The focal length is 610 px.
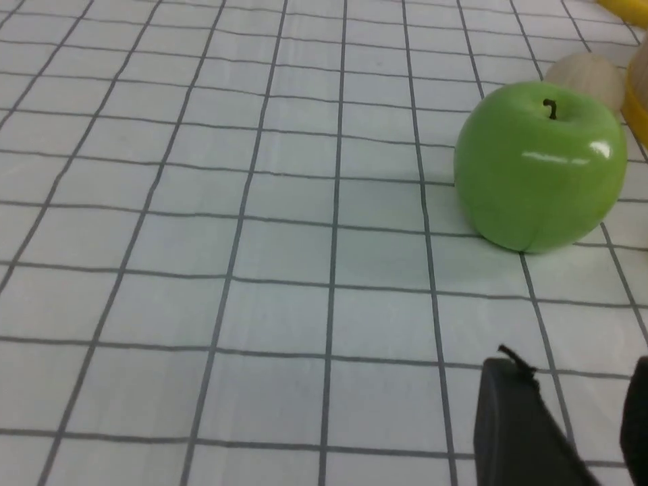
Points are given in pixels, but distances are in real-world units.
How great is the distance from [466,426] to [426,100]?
9.26 inches

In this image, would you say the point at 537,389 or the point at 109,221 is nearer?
the point at 537,389

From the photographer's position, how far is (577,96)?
0.931 feet

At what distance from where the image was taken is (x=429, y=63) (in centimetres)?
43.6

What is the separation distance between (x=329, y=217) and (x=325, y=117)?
3.56 inches

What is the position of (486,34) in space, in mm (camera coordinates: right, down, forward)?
(127, -163, 476)

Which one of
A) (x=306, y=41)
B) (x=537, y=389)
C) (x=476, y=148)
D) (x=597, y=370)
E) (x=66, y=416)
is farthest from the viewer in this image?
(x=306, y=41)

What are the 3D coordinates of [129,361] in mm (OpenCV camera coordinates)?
(-77, 47, 245)

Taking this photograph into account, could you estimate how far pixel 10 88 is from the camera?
373 mm

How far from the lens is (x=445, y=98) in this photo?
405 millimetres

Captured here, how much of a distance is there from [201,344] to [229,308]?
2.2 cm

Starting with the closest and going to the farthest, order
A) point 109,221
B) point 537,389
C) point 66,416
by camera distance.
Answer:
point 537,389
point 66,416
point 109,221

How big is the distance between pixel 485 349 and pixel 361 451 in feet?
0.241

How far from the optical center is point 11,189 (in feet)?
1.021

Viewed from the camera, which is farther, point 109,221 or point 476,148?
point 109,221

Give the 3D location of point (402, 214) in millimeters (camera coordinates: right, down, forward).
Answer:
(41, -15, 319)

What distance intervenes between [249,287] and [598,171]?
0.162m

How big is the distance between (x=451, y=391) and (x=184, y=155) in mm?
193

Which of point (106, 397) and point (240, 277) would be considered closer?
point (106, 397)

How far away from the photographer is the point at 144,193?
31.6cm

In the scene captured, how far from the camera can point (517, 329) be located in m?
0.270

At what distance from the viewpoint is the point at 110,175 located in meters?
0.324

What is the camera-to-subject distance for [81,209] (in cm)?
30.4
